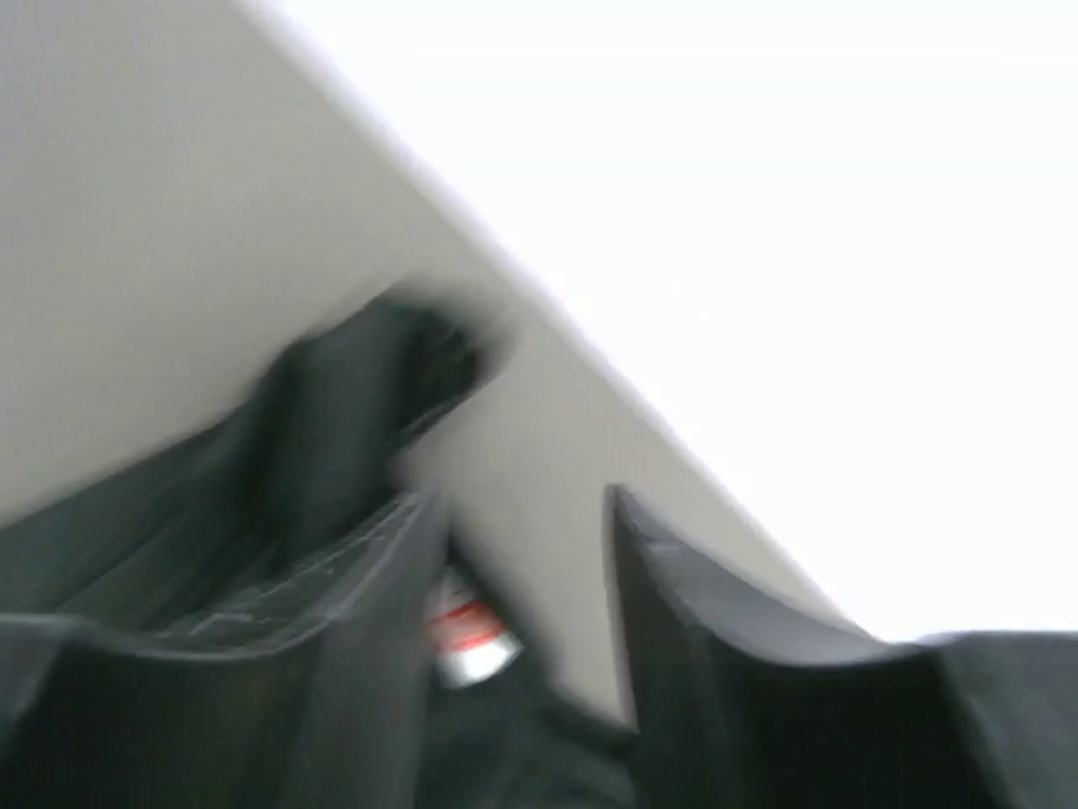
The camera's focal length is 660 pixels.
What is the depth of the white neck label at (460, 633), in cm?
17.8
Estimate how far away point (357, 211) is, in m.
0.194
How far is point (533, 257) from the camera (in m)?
0.232
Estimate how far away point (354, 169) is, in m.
0.196
